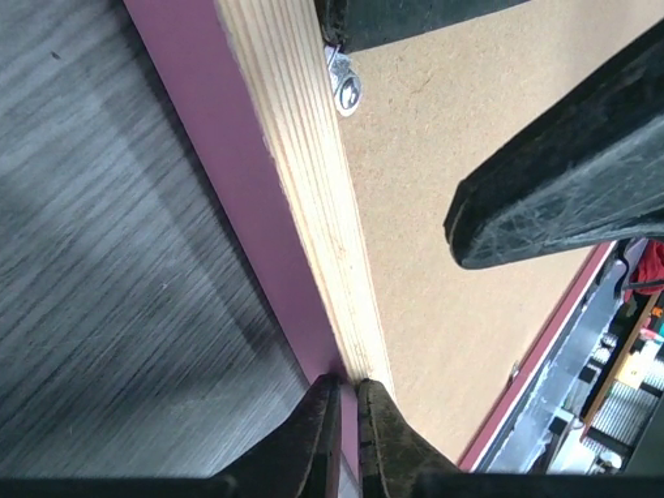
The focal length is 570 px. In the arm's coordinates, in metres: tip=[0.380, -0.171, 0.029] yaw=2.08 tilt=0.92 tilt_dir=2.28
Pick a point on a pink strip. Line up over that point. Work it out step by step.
Pink strip: at (493, 416)
Where the gripper would land: (300, 359)
Gap right in the image ~ 0.191 m
Gap up in the image ~ -0.211 m
Image right, in the arm's axes = (cos(yaw), sin(yaw)) = (cos(2.08), sin(2.08)) = (-0.487, 0.873)
Image up, in the arm's axes = (-sin(yaw), cos(yaw)) = (-0.873, -0.487)
Move = gap right * image right + gap up * image up = 0.191 * (-0.487, 0.873) + (-0.211) * (-0.873, -0.487) = (0.091, 0.270) m
Target = tip + move = (0.380, -0.171) + (0.091, 0.270) = (0.471, 0.099) m
Length of the move = sqrt(0.091**2 + 0.270**2) = 0.285 m
Lined up before moving (within 0.02 m)? 0.285 >= 0.02, so no
